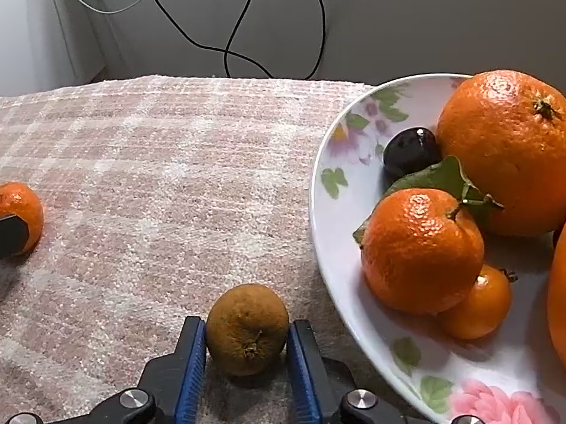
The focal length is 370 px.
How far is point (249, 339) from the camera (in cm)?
11.0
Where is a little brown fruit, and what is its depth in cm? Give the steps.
Location: (246, 340)
Edge pixels: (247, 284), (247, 376)
Apparent span = 376 − 284 = 92 px
Real span ≈ 3.0 cm
Distance from the camera = focal length × real span ÷ apparent span = 370 × 3.0 ÷ 92 = 12.1 cm
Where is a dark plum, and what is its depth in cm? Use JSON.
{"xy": [412, 152], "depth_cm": 13.0}
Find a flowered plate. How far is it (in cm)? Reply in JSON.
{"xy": [336, 140], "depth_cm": 13.8}
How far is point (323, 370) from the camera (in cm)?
9.0
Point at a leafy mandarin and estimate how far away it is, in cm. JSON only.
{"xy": [421, 260], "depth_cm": 8.6}
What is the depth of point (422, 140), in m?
0.128
